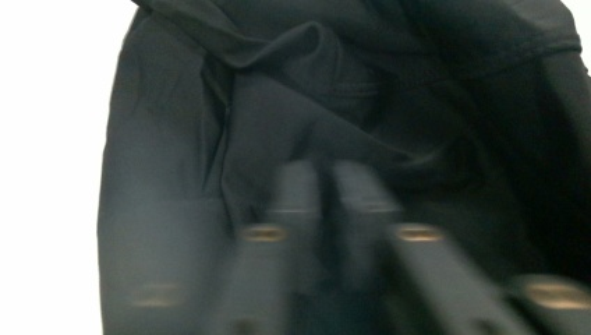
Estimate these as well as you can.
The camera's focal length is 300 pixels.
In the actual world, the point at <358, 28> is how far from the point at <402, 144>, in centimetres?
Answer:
6.2 centimetres
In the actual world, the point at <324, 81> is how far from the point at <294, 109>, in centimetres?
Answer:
2.1 centimetres
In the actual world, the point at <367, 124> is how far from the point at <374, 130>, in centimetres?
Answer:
0.4 centimetres
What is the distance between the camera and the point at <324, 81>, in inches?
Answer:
5.6 inches
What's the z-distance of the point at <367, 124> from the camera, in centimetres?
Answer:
13.8 centimetres
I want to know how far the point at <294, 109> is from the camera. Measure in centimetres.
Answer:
13.5 centimetres
